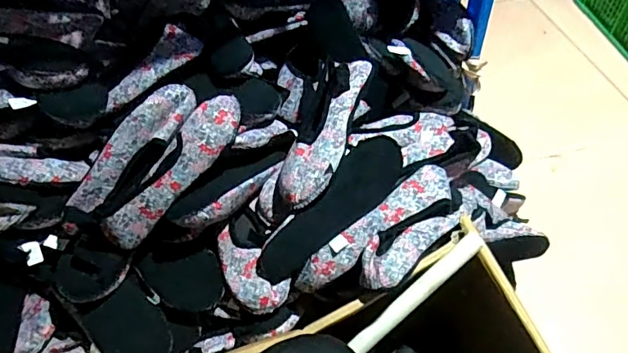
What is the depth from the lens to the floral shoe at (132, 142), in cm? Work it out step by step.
Edge pixels: (67, 206), (188, 86)
True size across the line of sight ≈ 24.0 cm
Size in the image = √((188 - 67)² + (206 - 86)²) = 170 px
Focal length ≈ 470 px
Depth = focal length × true size / size in the image = 470 × 24.0 / 170 = 66.4 cm
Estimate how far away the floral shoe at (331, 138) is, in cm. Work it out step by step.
Edge pixels: (369, 62), (287, 202)
True size across the line of sight ≈ 23.8 cm
Size in the image = √((369 - 287)² + (202 - 62)²) = 162 px
Depth = focal length × true size / size in the image = 470 × 23.8 / 162 = 69.0 cm
